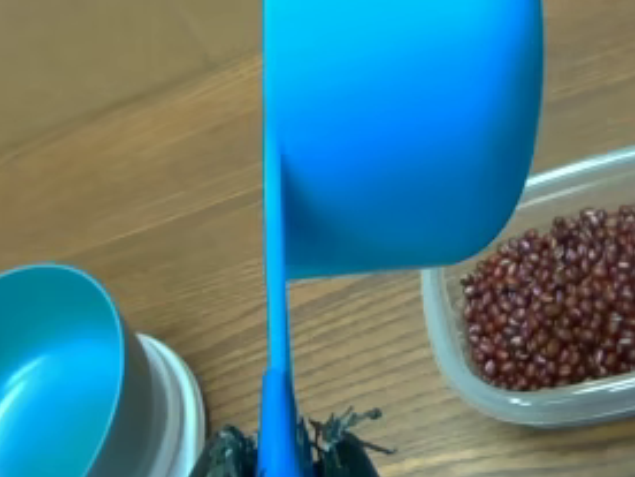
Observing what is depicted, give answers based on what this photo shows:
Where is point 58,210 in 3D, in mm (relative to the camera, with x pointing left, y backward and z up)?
(215, -614, 23)

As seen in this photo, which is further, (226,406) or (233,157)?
(233,157)

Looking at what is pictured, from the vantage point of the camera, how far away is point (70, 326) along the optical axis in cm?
44.3

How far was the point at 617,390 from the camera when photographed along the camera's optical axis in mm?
298

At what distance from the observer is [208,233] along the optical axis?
534mm

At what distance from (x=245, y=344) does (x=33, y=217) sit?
0.26 metres

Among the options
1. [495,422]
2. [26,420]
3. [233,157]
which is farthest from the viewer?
[233,157]

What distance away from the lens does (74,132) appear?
67.0 centimetres

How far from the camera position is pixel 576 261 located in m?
0.36

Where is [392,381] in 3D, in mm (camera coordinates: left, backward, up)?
(-41, -417, -78)

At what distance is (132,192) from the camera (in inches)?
23.29

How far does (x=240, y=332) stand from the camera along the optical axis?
47.6cm

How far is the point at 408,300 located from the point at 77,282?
18.9cm

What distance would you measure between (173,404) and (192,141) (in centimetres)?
24.7

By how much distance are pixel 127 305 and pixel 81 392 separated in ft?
0.31

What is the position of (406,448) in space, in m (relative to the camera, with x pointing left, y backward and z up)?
(-0.046, -0.394, -0.108)

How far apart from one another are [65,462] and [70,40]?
354mm

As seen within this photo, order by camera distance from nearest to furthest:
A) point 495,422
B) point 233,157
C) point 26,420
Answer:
point 495,422 → point 26,420 → point 233,157

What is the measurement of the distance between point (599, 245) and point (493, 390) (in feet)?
0.32

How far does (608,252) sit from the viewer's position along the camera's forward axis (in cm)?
35.5

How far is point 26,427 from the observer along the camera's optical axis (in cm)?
44.5
